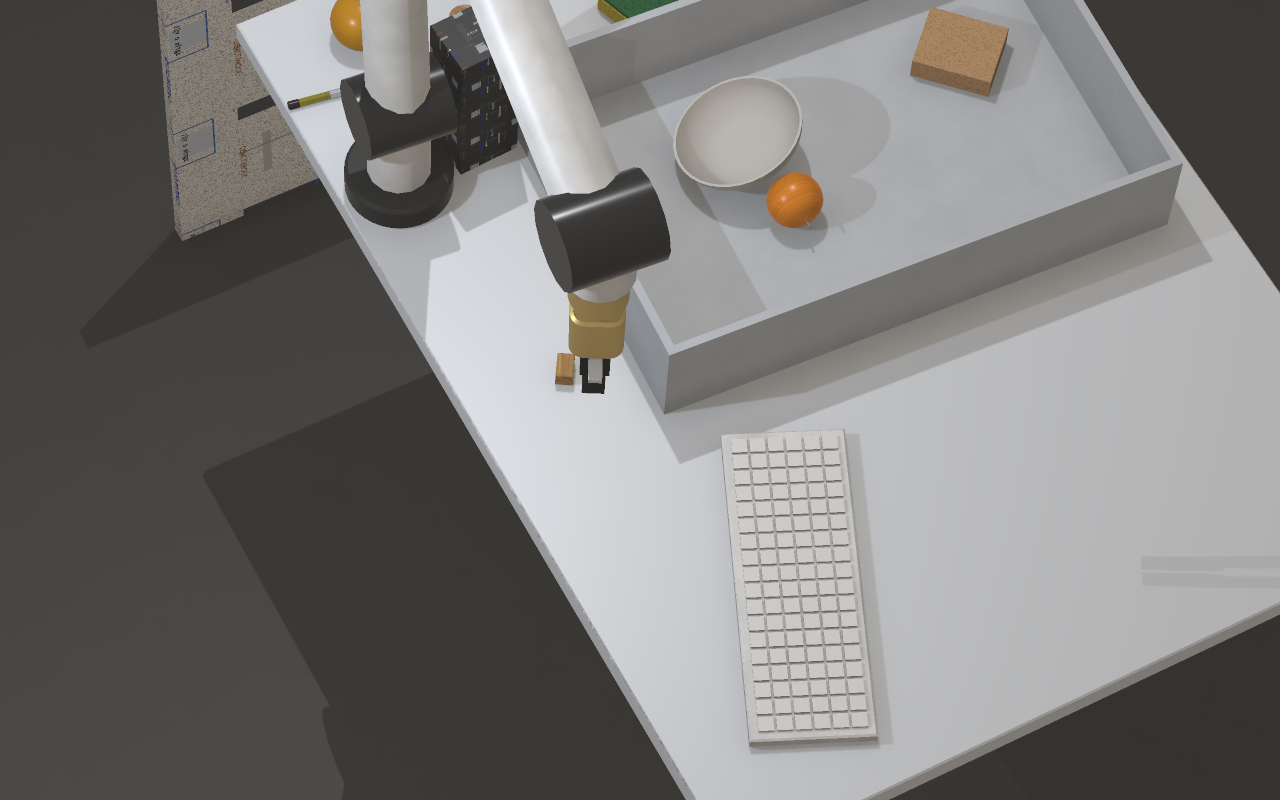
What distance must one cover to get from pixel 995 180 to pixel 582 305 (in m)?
0.872

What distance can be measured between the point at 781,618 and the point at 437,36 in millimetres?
712

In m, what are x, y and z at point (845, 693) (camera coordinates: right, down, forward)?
(0.208, 0.297, 4.701)

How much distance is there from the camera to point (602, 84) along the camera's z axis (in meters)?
5.056

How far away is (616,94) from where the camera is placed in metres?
5.076

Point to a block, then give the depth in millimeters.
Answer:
[564,369], 4878 millimeters

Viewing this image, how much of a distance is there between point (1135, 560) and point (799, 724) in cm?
40.9

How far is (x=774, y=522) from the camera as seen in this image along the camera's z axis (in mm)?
4801

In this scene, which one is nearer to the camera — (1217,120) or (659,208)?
(659,208)

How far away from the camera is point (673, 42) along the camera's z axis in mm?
5048

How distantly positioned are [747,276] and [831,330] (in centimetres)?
13.1

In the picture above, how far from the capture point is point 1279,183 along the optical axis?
5.899 metres

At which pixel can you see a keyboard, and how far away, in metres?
[798, 588], 4.762 metres

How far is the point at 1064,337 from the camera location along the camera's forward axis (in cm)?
494.6

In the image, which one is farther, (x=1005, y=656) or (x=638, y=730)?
(x=638, y=730)

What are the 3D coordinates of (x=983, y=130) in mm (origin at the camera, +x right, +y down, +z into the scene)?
(374, -294, 5073)

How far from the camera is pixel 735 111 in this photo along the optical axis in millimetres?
5052

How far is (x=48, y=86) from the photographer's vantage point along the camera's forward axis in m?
5.895
